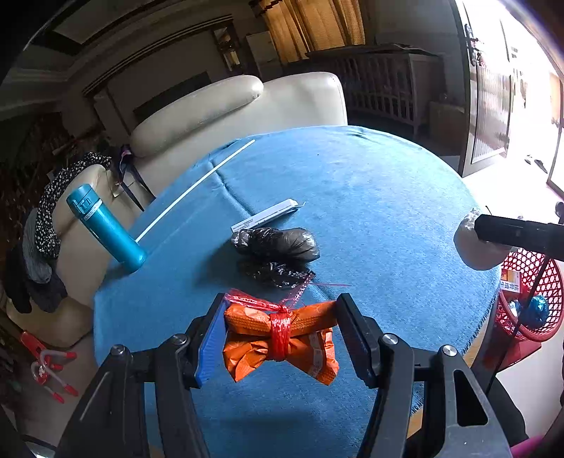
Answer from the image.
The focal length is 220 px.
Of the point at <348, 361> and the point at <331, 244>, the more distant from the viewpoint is the point at <331, 244>.
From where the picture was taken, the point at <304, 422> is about 156 mm away.
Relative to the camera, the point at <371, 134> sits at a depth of 511 mm.
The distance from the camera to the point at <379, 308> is 218 mm.
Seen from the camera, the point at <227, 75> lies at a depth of 3289 mm.
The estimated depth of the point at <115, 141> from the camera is 2916 mm.
